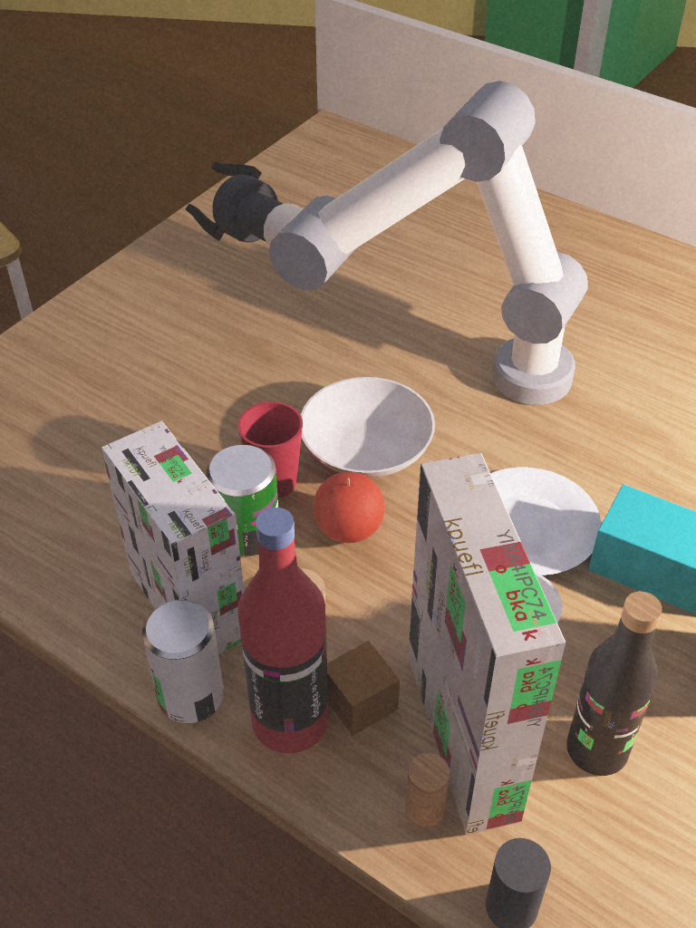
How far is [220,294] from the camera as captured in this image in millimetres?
1561

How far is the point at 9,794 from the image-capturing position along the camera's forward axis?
1966 mm

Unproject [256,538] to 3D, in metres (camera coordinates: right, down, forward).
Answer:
(-0.100, 0.082, 1.216)

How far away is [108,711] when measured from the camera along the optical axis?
2.08 metres

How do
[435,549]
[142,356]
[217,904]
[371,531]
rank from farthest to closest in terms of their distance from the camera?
[217,904], [142,356], [371,531], [435,549]

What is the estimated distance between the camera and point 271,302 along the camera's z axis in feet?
5.08

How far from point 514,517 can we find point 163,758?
1.02 metres

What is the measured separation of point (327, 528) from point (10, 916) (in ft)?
3.43

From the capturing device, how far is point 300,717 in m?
1.03

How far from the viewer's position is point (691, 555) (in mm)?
1150

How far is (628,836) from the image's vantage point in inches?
39.99

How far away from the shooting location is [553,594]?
3.542 ft

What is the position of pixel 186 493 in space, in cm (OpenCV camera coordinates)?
(-15.1, 2.7, 103.7)

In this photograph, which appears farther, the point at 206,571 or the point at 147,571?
the point at 147,571

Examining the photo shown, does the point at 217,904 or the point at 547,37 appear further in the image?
the point at 547,37

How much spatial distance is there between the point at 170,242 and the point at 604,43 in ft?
7.88

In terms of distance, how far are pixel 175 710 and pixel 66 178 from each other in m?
2.58
